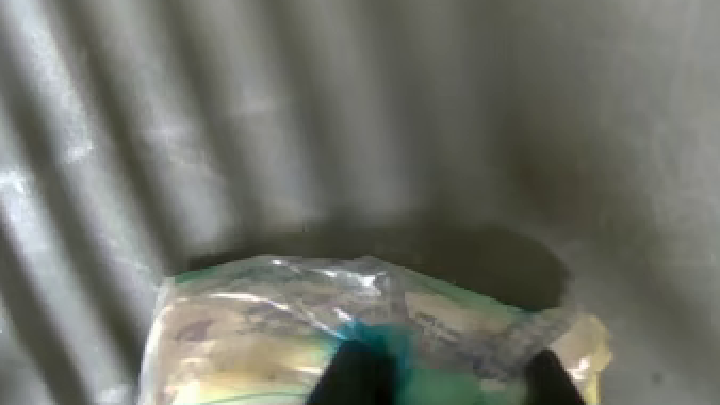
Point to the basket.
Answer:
[716, 75]

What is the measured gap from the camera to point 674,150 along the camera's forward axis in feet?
0.325

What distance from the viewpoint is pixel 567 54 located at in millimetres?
96

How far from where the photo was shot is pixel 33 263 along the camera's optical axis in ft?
0.376

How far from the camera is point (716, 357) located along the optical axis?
4.27 inches

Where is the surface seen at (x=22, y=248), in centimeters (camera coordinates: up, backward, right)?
(-0.7, -11.4, -5.1)

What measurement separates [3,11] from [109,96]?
0.061 feet

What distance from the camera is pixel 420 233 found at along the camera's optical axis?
10.6cm

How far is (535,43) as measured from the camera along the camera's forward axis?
96mm

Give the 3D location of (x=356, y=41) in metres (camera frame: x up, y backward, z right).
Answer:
(0.023, -0.098, 0.000)

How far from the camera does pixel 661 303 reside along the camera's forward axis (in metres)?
0.106

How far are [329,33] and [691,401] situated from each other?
83mm

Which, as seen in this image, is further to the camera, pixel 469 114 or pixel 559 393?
pixel 469 114

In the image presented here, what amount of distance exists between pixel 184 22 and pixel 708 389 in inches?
3.94

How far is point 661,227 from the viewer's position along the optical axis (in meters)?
0.103

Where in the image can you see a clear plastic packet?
(228, 397)
